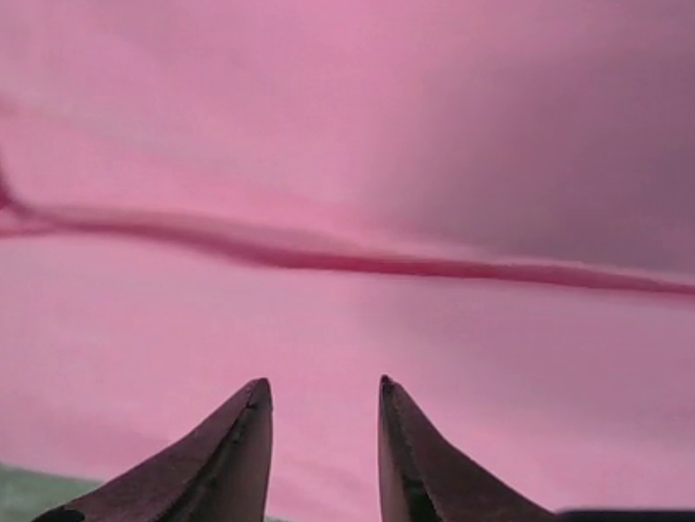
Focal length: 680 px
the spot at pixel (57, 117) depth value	0.190 m
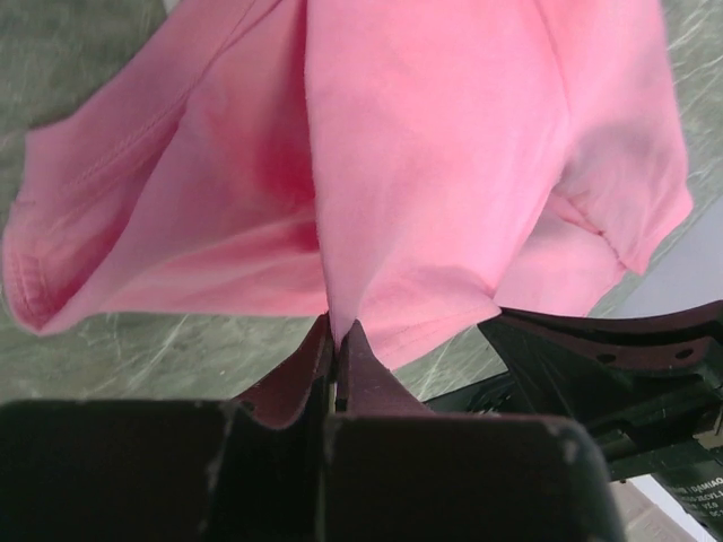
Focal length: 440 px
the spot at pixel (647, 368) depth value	0.192 m
